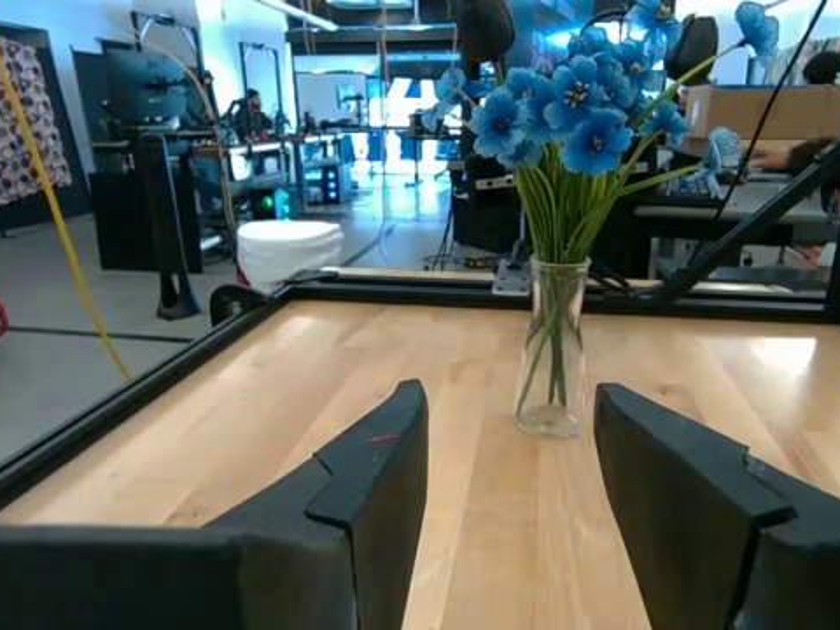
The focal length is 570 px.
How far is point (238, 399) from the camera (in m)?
0.52
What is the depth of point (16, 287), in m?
3.68
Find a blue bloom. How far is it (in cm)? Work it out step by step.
Position in the image: (599, 140)
Endpoints: (596, 111), (596, 174)
Size in pixels = 174 - 111 = 63 px
Physical size ≈ 3.5 cm
Depth = focal length · physical size / size in pixels = 570 · 3.5 / 63 = 31.7 cm
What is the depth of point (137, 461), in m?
0.43
